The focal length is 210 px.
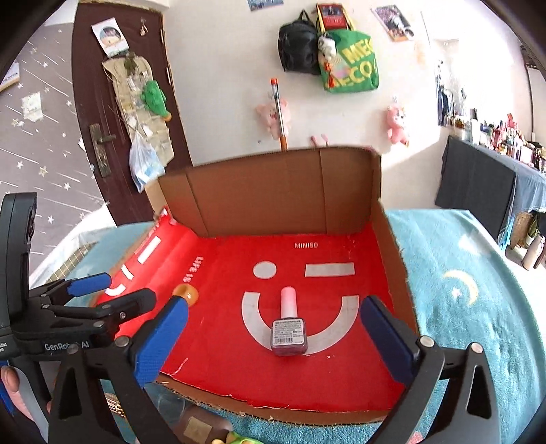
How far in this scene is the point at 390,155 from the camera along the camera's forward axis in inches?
44.57

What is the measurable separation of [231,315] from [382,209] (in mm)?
217

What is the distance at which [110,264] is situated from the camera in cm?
37.6

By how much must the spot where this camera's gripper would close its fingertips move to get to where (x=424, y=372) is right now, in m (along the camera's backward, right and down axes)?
(0.084, 0.050, 0.009)

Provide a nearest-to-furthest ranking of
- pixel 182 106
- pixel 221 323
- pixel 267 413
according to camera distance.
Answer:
pixel 267 413 → pixel 221 323 → pixel 182 106

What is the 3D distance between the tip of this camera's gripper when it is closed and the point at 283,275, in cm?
14.7

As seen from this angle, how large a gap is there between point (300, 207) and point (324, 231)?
0.184ft

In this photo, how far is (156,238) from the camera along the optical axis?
32.7 cm

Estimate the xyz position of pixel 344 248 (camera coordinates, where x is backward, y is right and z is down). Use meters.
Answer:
(-0.292, 0.103, 0.016)

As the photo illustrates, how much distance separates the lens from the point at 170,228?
0.35 m

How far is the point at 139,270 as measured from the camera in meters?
0.28

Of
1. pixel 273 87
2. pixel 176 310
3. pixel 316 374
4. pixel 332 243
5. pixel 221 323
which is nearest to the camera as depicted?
pixel 176 310

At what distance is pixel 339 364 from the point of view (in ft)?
0.54

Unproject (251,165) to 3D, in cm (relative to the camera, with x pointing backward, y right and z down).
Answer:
(-28.1, -3.1, -10.1)

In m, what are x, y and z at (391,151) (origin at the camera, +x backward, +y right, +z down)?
(-1.112, 0.762, -0.554)

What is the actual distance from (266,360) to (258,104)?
131.4 centimetres

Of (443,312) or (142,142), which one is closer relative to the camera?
(443,312)

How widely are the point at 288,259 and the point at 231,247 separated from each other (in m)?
0.10

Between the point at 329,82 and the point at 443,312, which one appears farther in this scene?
the point at 329,82

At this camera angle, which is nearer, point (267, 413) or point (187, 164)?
point (267, 413)

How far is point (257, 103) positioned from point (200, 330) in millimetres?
1281

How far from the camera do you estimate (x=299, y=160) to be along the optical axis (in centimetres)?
26.4

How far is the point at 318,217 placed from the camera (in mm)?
309

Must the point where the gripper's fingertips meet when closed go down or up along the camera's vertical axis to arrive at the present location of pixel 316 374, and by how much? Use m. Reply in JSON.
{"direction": "down", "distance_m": 0.090}

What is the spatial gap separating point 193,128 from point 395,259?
4.898 feet

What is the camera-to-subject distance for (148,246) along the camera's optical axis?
0.31 metres

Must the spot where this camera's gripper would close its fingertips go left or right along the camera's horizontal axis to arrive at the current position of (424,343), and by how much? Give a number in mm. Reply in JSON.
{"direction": "right", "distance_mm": 60}
